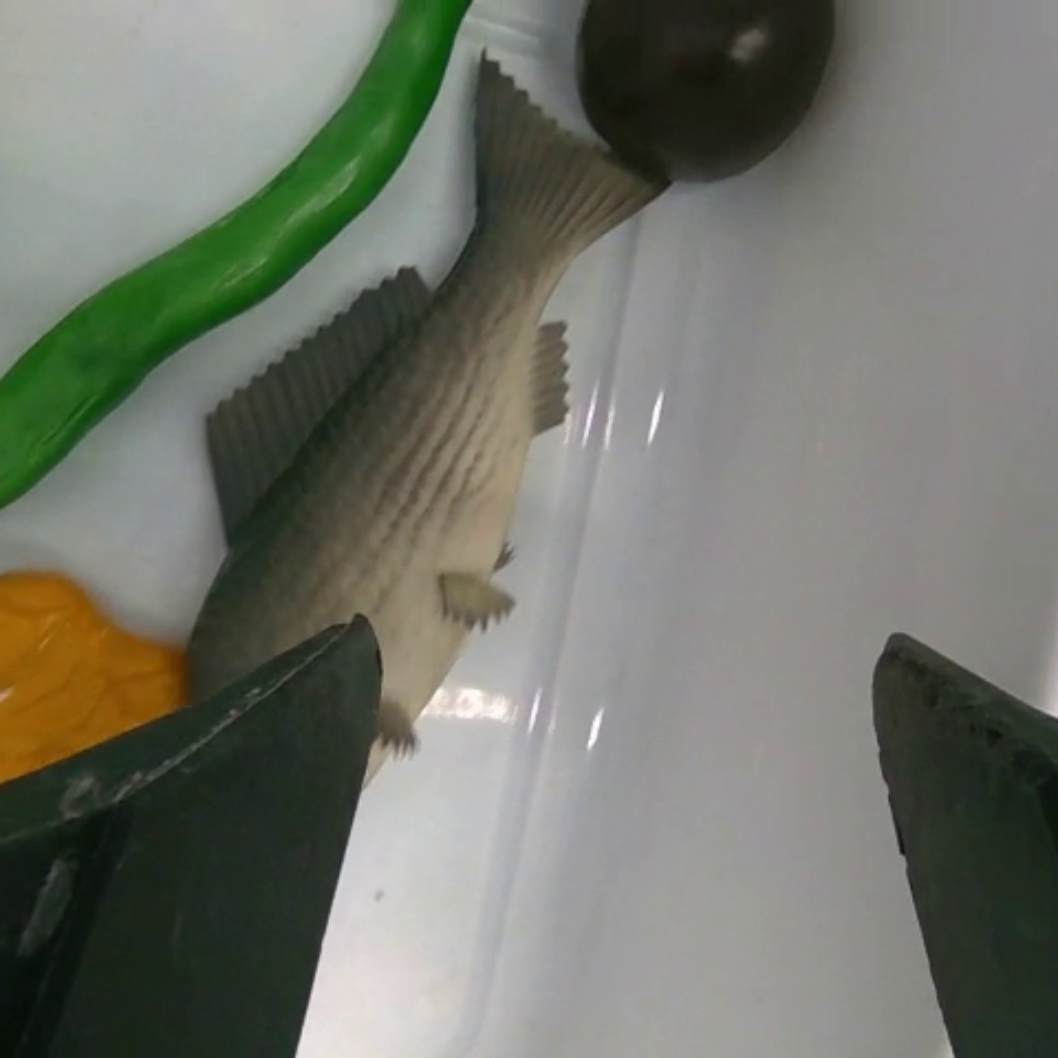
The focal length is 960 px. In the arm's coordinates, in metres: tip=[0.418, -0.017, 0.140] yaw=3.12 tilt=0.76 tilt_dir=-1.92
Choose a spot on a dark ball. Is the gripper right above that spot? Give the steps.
Dark ball: at (699, 67)
Going straight down, the gripper lands at: (508, 541)
Gap right in the image ≈ 0.040 m
Gap up in the image ≈ 0.112 m
Image right, in the arm's axes = (cos(yaw), sin(yaw)) = (cos(3.12), sin(3.12)) = (-1.000, 0.022)
Image up, in the arm's axes = (-sin(yaw), cos(yaw)) = (-0.022, -1.000)
Move = gap right × image right + gap up × image up = 0.040 × (-1.000, 0.022) + 0.112 × (-0.022, -1.000) = (-0.042, -0.111) m
Goal = tip + move = (0.418, -0.017) + (-0.042, -0.111) = (0.376, -0.128) m
Length of the move = √((-0.042)² + (-0.111)²) = 0.119 m
Lined up (within 0.02 m)? 0.119 ≥ 0.02, so no
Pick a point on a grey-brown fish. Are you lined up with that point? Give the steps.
Grey-brown fish: at (373, 435)
Going straight down, the gripper lands at: (508, 541)
Gap right in the image ≈ -0.034 m
Gap up in the image ≈ 0.030 m
Image right, in the arm's axes = (cos(yaw), sin(yaw)) = (cos(3.12), sin(3.12)) = (-1.000, 0.022)
Image up, in the arm's axes = (-sin(yaw), cos(yaw)) = (-0.022, -1.000)
Move = gap right × image right + gap up × image up = -0.034 × (-1.000, 0.022) + 0.030 × (-0.022, -1.000) = (0.033, -0.031) m
Goal = tip + move = (0.418, -0.017) + (0.033, -0.031) = (0.451, -0.048) m
Length of the move = √(0.033² + (-0.031)²) = 0.045 m
Lined up (within 0.02 m)? 0.045 ≥ 0.02, so no
